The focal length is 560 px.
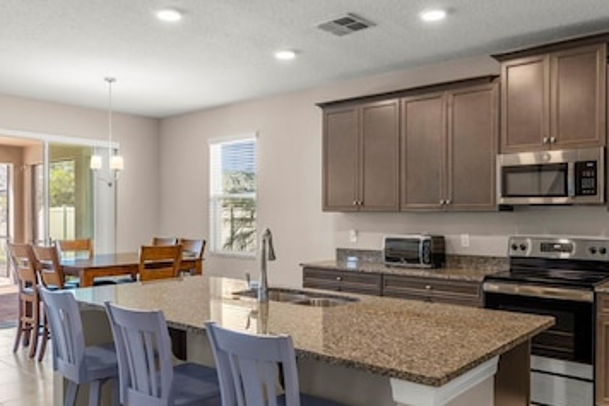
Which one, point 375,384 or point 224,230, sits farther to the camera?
point 224,230

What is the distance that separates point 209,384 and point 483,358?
120cm

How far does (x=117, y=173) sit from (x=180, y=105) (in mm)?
1292

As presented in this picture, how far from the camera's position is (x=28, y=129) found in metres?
6.42

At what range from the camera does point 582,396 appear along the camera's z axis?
12.0ft

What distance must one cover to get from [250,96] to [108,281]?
8.46ft

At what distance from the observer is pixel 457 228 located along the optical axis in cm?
485

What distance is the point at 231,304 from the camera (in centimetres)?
280

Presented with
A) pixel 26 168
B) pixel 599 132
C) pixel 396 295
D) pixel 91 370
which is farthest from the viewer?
pixel 26 168

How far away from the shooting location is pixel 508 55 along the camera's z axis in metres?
4.18

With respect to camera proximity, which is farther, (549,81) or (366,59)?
(366,59)

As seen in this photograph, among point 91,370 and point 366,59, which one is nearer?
point 91,370

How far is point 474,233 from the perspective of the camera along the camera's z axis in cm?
474

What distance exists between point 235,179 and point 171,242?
1071mm

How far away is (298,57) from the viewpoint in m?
4.79

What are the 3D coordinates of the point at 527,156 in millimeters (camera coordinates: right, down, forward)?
(1621, -332, 4107)

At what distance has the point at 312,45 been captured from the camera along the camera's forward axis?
175 inches

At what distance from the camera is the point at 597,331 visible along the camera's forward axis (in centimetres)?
360

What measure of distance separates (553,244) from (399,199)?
1.28 meters

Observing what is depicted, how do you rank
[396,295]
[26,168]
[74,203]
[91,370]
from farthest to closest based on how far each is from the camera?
[26,168]
[74,203]
[396,295]
[91,370]

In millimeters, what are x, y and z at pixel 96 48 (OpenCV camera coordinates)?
(-1670, -1232, 4506)

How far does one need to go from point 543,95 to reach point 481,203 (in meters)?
0.90

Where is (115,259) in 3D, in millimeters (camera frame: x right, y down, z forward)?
(-1880, 564, 5494)
